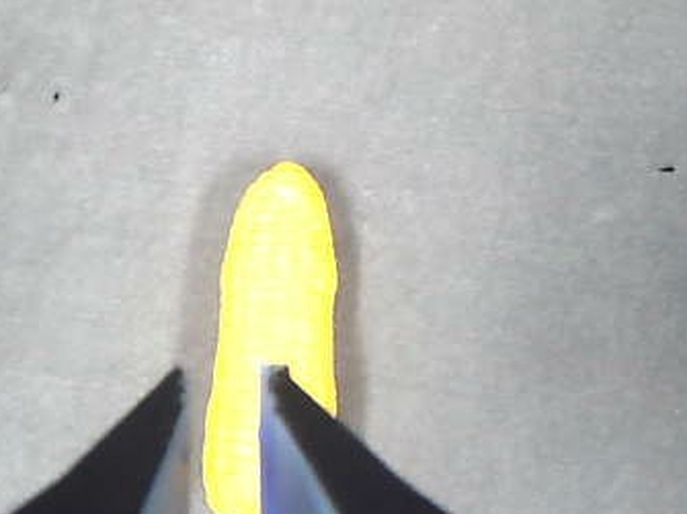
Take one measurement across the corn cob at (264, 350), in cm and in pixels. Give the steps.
True size ≈ 4.0 cm
Edge pixels: (216, 345), (334, 358)
Size in the image = √((334 − 216)² + (358 − 345)²) = 119 px
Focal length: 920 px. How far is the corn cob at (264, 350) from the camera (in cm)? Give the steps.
Distance from the camera = focal length × true size / size in the image = 920 × 4.0 / 119 = 30.9 cm
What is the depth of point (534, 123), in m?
0.364
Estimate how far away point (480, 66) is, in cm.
37.6
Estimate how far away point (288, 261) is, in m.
0.317
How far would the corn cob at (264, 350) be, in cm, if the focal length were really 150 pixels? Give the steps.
Distance from the camera = focal length × true size / size in the image = 150 × 4.0 / 119 = 5.0 cm
